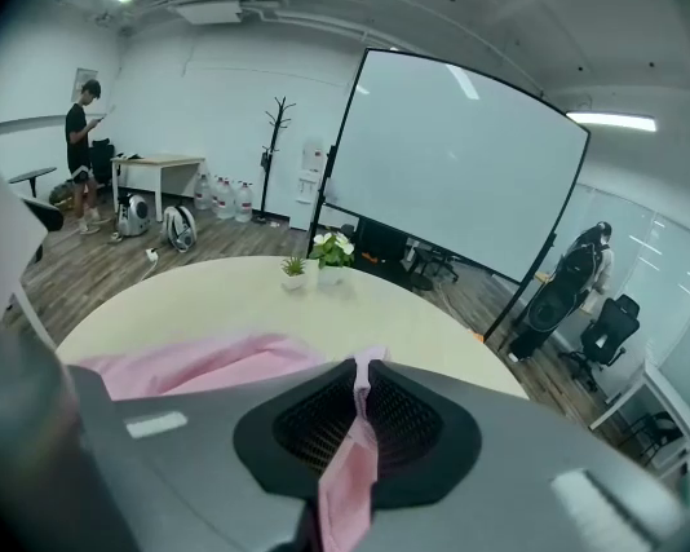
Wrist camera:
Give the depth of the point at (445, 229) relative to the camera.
862 millimeters.
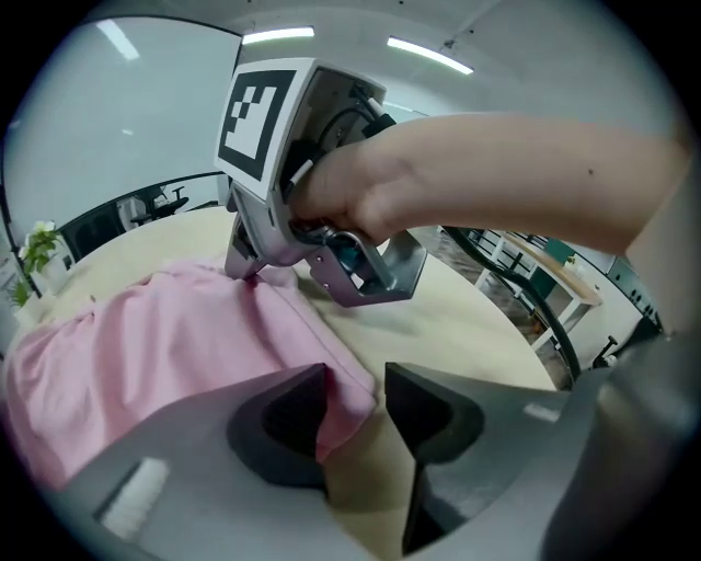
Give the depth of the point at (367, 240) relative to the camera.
112 millimeters.
